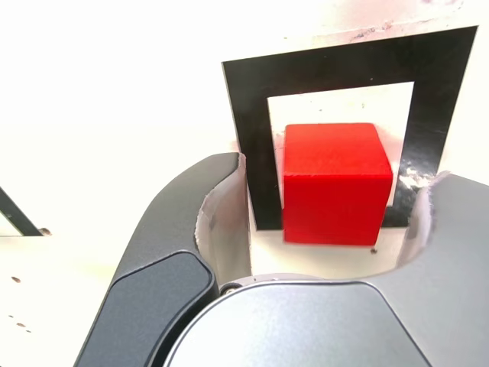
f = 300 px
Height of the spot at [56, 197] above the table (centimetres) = 0.0
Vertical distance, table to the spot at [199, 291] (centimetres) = 9.7
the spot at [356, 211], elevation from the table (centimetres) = 4.2
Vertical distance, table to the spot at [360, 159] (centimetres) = 3.0
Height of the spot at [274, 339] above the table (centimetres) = 10.7
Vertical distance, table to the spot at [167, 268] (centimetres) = 9.2
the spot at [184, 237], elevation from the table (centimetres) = 8.2
